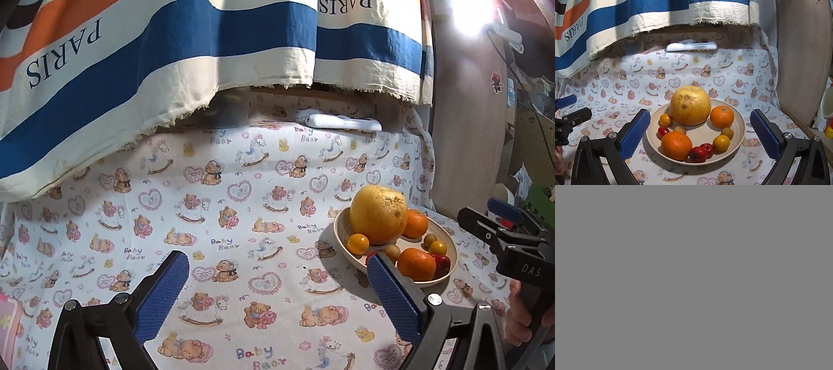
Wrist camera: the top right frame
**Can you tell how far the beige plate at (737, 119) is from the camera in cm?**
23.1 centimetres

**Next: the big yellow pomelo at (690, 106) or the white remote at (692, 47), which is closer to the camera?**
The big yellow pomelo

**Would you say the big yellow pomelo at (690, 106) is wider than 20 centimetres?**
No

